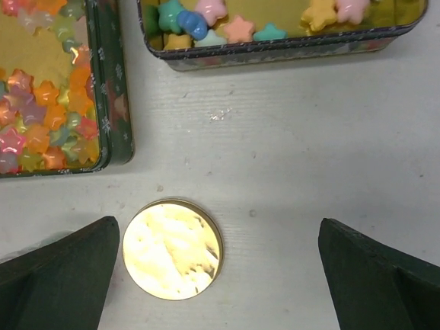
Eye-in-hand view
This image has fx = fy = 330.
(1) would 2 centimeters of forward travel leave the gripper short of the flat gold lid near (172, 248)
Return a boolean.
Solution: true
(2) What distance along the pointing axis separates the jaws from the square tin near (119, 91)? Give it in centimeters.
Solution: 12.9 centimeters ahead.
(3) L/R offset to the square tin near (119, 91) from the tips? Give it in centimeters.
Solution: 7.6 centimeters left, roughly.
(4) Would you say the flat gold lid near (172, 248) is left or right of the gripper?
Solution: Left!
